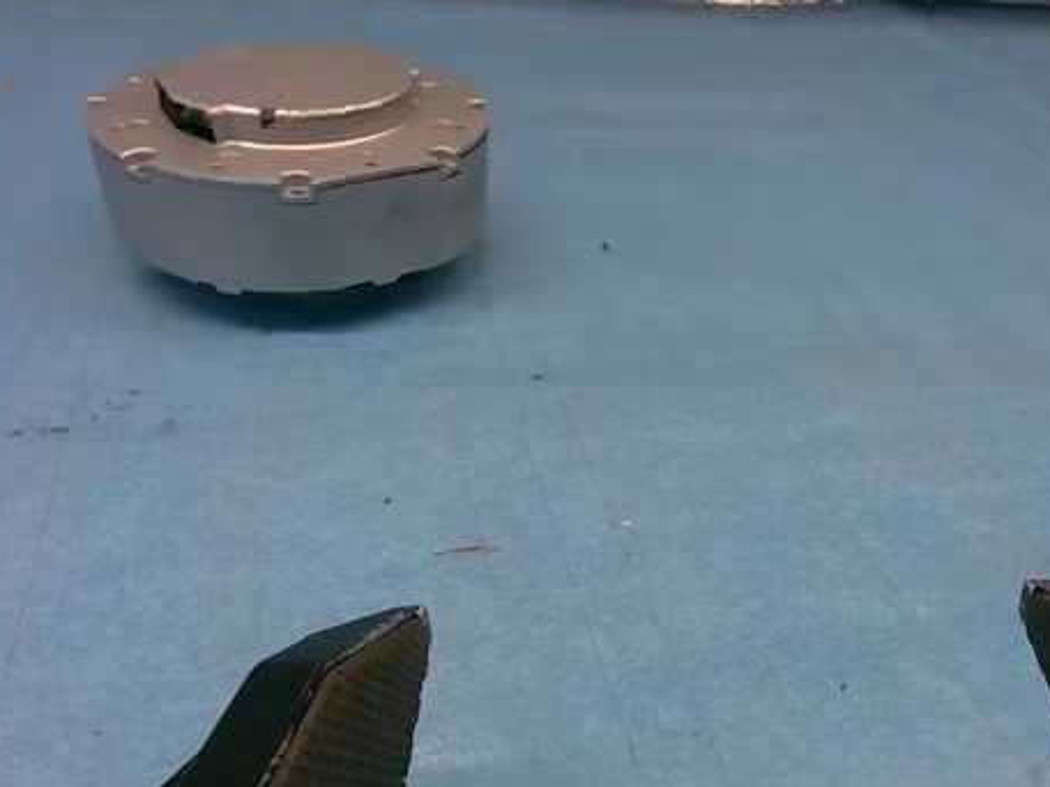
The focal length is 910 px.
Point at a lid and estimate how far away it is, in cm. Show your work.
Position in the image: (286, 86)
Edge pixels: (97, 169), (487, 169)
Size in the image = 487 - 97 = 390 px
Actual size ≈ 9.7 cm
Distance = focal length * actual size / size in the image = 910 * 9.7 / 390 = 22.6 cm
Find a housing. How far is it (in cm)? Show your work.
Position in the image: (291, 164)
Edge pixels: (97, 169), (487, 169)
Size in the image = 487 - 97 = 390 px
Actual size ≈ 9.7 cm
Distance = focal length * actual size / size in the image = 910 * 9.7 / 390 = 22.6 cm
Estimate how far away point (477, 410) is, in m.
0.22
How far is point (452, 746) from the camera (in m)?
0.15
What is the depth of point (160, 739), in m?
0.15
